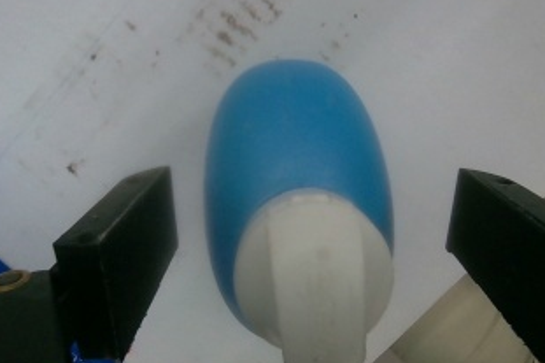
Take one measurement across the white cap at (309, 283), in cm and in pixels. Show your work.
True size ≈ 3.0 cm
Edge pixels: (282, 350), (343, 201)
Size in the image = √((343 - 282)² + (350 - 201)²) = 161 px
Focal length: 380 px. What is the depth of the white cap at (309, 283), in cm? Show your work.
Distance = focal length × true size / size in the image = 380 × 3.0 / 161 = 7.1 cm
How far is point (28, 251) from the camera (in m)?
0.265
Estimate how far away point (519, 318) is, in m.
0.080
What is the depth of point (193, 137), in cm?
25.6
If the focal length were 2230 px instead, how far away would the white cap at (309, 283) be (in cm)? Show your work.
Distance = focal length × true size / size in the image = 2230 × 3.0 / 161 = 41.6 cm
